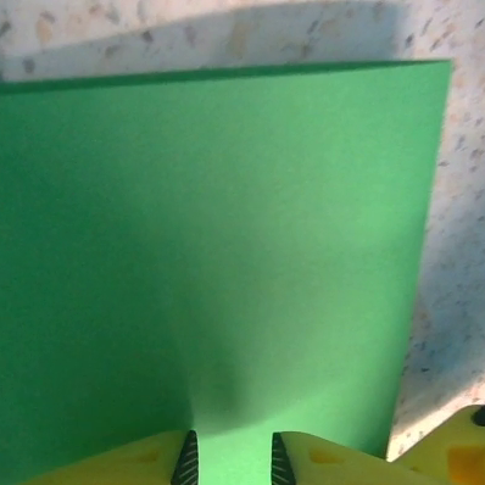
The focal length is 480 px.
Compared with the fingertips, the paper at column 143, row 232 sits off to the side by 1.4 centimeters to the left.
